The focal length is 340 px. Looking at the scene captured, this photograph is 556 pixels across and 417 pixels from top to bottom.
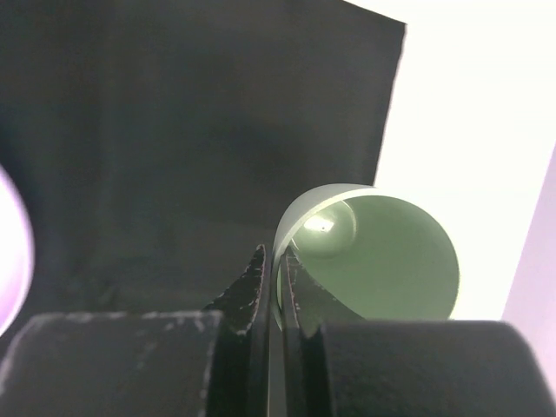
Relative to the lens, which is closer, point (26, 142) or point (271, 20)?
point (26, 142)

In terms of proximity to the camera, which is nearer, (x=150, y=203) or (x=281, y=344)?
(x=150, y=203)

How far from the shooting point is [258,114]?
263 mm

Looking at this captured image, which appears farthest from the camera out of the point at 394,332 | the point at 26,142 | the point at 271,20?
the point at 271,20

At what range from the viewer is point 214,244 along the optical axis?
10.99 inches

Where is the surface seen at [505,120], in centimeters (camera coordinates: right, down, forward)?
(22.5, -9.2, 33.3)

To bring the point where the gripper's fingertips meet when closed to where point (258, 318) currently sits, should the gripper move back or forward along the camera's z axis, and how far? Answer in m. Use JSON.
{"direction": "back", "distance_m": 0.077}

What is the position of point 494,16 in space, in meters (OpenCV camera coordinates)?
(0.196, -0.178, 0.304)

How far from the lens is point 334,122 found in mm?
282

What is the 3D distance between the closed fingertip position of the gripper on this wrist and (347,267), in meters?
0.067

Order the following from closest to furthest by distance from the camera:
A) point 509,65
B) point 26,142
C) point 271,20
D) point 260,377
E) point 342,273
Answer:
point 260,377 → point 342,273 → point 26,142 → point 271,20 → point 509,65

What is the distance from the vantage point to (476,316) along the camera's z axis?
39.0 cm

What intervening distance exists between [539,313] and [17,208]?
0.539 m

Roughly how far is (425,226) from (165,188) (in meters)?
0.189

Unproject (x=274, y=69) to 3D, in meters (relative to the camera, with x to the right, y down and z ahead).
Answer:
(-0.004, -0.110, 0.259)

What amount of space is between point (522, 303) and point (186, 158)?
43.7cm

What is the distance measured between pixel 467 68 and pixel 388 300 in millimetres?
255

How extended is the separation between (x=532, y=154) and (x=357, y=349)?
1.379ft

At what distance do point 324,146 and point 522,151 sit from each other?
225 mm

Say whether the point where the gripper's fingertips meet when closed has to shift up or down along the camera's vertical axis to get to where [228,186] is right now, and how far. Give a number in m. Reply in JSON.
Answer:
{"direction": "up", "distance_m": 0.039}

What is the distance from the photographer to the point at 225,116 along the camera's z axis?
25.7cm

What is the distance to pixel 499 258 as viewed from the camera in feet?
1.233

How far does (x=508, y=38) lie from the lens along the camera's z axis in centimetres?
31.3

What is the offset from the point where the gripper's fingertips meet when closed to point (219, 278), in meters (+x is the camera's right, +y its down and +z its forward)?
(-0.049, 0.038, 0.138)

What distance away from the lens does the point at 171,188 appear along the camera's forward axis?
0.851 ft

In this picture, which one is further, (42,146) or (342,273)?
(42,146)

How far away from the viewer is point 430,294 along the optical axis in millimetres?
147
